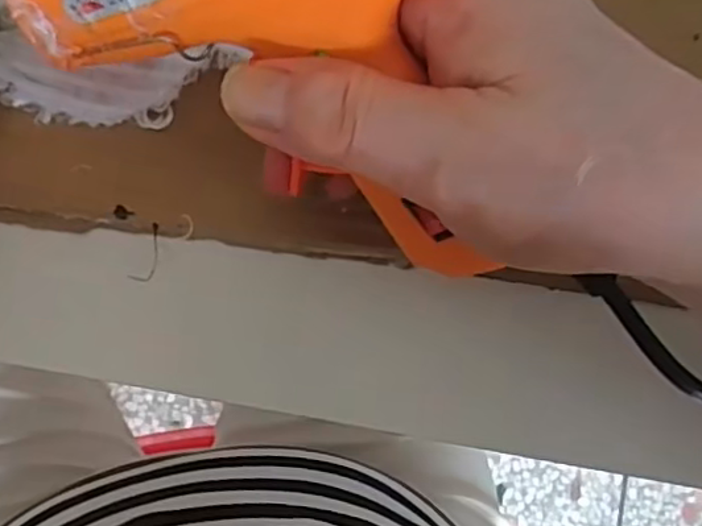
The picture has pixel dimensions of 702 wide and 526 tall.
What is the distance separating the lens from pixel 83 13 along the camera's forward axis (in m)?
0.183

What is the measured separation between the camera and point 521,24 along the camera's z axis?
159mm

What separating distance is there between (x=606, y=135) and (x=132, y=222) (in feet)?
0.444

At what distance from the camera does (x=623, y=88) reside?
0.155 meters

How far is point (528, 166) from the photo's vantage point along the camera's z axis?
0.156 metres

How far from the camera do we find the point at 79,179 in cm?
22.2

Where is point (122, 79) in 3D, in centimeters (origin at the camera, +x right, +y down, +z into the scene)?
(-6.7, -5.3, 22.4)

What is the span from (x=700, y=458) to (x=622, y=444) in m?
0.028

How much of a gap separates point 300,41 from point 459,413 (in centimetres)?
19.6

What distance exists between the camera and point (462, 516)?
43.0 cm

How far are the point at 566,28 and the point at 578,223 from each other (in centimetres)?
3.9

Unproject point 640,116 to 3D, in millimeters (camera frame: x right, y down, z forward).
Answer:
(56, -28, 155)

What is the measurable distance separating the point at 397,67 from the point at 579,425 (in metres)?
0.178

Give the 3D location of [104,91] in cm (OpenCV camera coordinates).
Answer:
(-7.2, -4.9, 22.2)

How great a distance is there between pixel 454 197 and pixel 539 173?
0.056 feet

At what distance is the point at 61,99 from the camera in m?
0.218

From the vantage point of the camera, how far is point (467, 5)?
164mm

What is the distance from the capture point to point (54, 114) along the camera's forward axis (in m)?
0.217
